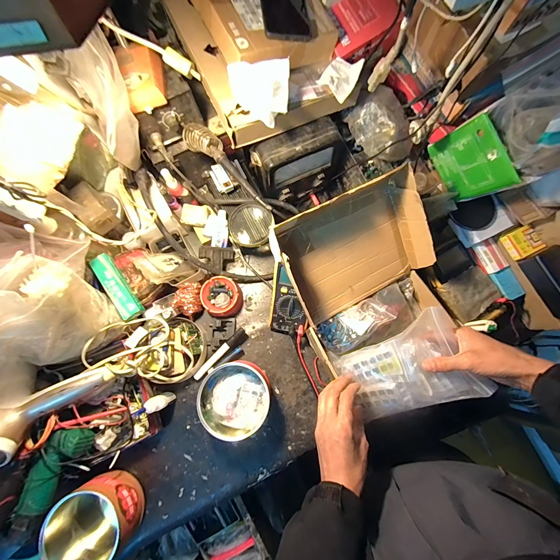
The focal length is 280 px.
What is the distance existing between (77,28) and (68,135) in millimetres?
283

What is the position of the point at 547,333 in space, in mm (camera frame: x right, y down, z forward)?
(572, 114, 603)

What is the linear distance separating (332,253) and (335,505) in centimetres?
37.5

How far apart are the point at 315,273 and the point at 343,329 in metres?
0.121

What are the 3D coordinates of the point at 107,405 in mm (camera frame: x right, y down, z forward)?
(-325, 238, 534)

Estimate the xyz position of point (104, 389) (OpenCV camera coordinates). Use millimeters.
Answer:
(-332, 208, 536)

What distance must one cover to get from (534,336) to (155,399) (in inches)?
31.88

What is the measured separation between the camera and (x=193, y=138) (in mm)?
514

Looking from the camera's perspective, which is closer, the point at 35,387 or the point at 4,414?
the point at 4,414

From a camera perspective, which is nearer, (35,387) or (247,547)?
(35,387)

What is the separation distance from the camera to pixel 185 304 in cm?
58.4

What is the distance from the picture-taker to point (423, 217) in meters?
0.482

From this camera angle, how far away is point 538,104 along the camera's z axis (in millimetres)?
409

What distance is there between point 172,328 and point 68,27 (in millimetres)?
507

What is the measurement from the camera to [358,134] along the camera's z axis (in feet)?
1.885

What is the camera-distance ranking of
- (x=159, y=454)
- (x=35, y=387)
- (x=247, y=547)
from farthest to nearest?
(x=247, y=547)
(x=159, y=454)
(x=35, y=387)

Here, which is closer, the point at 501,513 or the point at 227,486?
the point at 501,513

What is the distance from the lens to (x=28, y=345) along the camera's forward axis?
0.407 meters

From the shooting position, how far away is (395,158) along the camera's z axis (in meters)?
0.576

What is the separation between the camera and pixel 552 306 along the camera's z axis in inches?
21.71

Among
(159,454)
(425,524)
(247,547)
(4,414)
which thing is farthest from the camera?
(247,547)

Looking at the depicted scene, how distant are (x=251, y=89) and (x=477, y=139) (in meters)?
0.370

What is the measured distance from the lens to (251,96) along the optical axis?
0.455 metres
